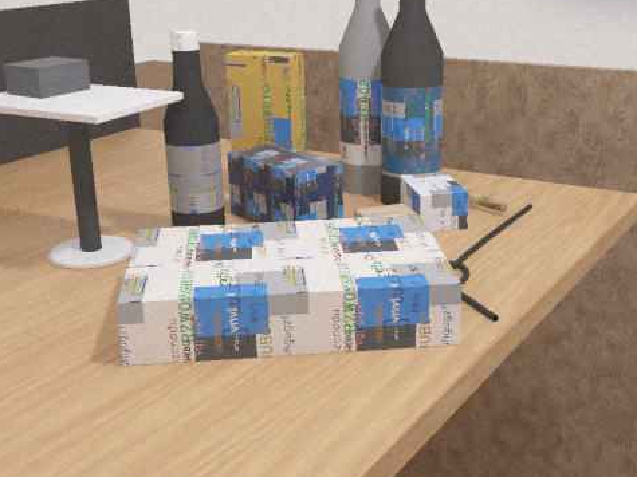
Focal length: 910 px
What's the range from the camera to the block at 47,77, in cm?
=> roughly 93.4 centimetres
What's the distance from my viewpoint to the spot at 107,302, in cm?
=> roughly 87.5 centimetres
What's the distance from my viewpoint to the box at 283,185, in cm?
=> roughly 102.1 centimetres
